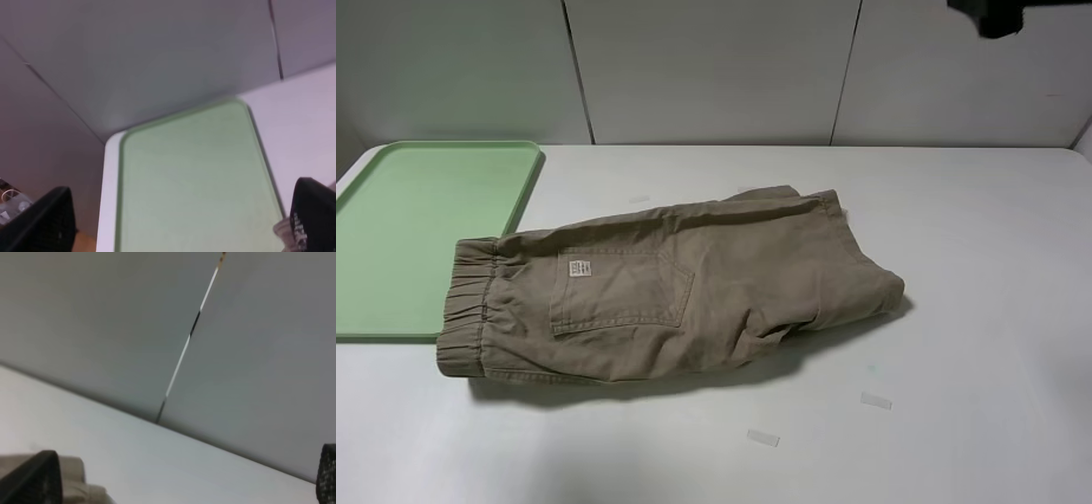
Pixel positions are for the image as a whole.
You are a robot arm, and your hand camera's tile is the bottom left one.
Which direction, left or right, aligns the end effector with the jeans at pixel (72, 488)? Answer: Left
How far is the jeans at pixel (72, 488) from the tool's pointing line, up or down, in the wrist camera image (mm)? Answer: 216 mm down
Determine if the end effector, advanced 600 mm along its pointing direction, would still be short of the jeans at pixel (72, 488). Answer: Nope
